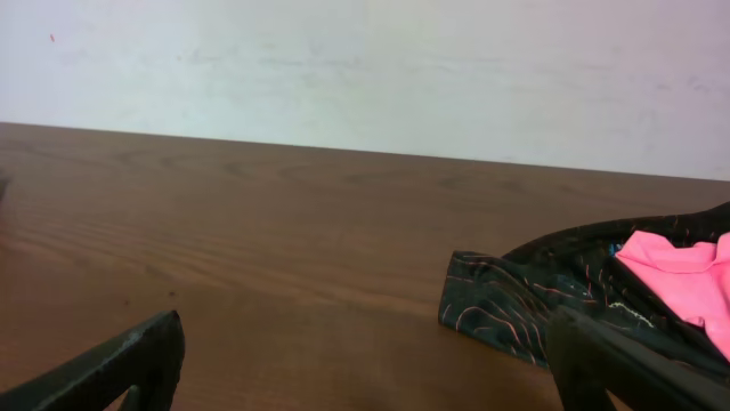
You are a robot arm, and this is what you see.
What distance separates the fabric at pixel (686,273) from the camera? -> Its depth is about 34.9 cm.
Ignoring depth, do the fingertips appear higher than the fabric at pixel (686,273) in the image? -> No.
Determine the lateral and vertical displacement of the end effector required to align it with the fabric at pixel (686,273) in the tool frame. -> It's 30.8 cm right and 13.4 cm down.
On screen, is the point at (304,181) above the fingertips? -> Yes.
